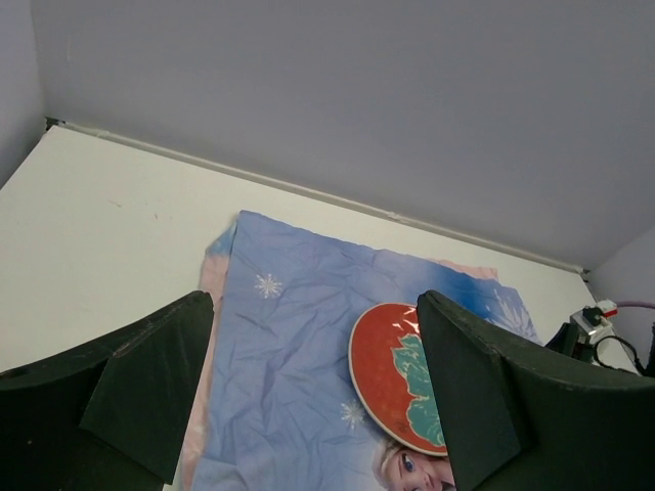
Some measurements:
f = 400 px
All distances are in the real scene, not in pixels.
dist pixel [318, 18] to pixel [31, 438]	59.0 cm
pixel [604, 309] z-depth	52.7 cm
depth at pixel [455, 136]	68.3 cm
